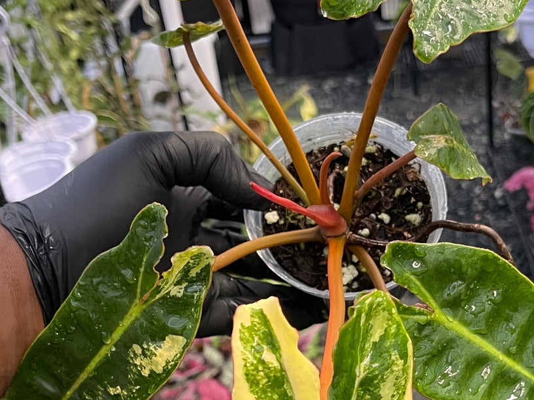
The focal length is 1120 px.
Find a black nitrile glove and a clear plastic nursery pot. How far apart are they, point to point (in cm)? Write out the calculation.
Black nitrile glove: pixel (124, 194), depth ≈ 60.8 cm
Clear plastic nursery pot: pixel (326, 137), depth ≈ 60.2 cm
Difference in the image plane ≈ 11.4 cm
Depth difference = 60.8 - 60.2 = 0.6 cm
Straight-line distance = √(difference in the image plane² + depth difference²) = √(11.4² + 0.6²) = 11.4 cm
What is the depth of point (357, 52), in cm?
221.5
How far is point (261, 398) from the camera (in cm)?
39.8
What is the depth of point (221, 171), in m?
0.616
